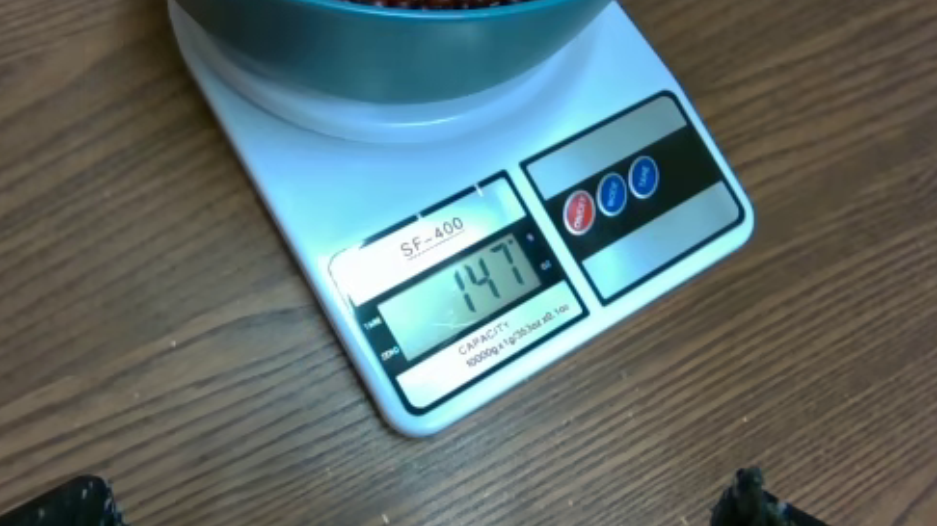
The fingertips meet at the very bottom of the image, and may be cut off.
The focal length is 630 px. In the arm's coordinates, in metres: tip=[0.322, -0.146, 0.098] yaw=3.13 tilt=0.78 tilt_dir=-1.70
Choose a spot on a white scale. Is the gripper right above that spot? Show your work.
White scale: at (496, 214)
Spot straight below the gripper: (383, 506)
Offset right in the image ≈ 0.033 m
Offset up in the image ≈ 0.091 m
Image right, in the arm's axes = (cos(yaw), sin(yaw)) = (cos(3.13), sin(3.13)) = (-1.000, 0.012)
Image up, in the arm's axes = (-sin(yaw), cos(yaw)) = (-0.012, -1.000)
Move = offset right × image right + offset up × image up = 0.033 × (-1.000, 0.012) + 0.091 × (-0.012, -1.000) = (-0.034, -0.091) m
Target = tip + move = (0.322, -0.146) + (-0.034, -0.091) = (0.288, -0.237) m
Distance to move = √((-0.034)² + (-0.091)²) = 0.097 m
Lined up (within 0.02 m)? 0.097 ≥ 0.02, so no
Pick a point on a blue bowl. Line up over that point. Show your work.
Blue bowl: at (342, 49)
Spot straight below the gripper: (383, 506)
Offset right in the image ≈ -0.017 m
Offset up in the image ≈ 0.099 m
Image right, in the arm's axes = (cos(yaw), sin(yaw)) = (cos(3.13), sin(3.13)) = (-1.000, 0.012)
Image up, in the arm's axes = (-sin(yaw), cos(yaw)) = (-0.012, -1.000)
Move = offset right × image right + offset up × image up = -0.017 × (-1.000, 0.012) + 0.099 × (-0.012, -1.000) = (0.016, -0.099) m
Target = tip + move = (0.322, -0.146) + (0.016, -0.099) = (0.338, -0.245) m
Distance to move = √(0.016² + (-0.099)²) = 0.100 m
Already lined up (within 0.02 m)? 0.100 ≥ 0.02, so no
